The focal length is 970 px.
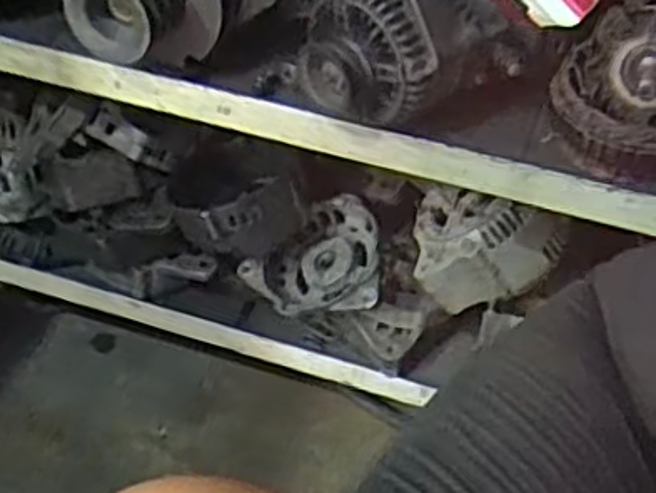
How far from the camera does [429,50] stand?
2.423 ft

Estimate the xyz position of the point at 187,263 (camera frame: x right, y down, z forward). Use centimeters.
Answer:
(-15.5, 1.8, 107.2)

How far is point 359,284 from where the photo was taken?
97.4cm

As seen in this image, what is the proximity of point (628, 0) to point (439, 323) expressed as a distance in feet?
1.309

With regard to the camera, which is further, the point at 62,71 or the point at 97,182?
the point at 97,182

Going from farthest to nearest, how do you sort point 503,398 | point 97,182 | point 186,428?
point 186,428
point 97,182
point 503,398

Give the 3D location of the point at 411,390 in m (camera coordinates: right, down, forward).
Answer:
(0.089, 0.153, 1.032)

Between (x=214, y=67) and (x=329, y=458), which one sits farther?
(x=329, y=458)

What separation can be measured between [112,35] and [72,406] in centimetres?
52.2

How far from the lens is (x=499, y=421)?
385mm

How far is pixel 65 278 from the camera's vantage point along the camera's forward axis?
1132 millimetres

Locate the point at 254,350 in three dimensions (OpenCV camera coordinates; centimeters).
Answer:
(-8.2, 11.6, 108.8)

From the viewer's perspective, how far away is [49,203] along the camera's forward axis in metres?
1.085

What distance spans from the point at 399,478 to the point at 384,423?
759 mm

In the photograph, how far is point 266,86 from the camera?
34.72 inches

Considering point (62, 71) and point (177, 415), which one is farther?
point (177, 415)

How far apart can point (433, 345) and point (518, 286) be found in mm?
123

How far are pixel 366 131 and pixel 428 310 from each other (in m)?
0.265

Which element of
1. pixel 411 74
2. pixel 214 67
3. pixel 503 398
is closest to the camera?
pixel 503 398

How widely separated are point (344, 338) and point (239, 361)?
0.601 ft

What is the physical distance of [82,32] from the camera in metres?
0.822

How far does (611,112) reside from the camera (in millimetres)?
758

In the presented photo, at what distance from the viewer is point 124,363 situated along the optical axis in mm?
1208
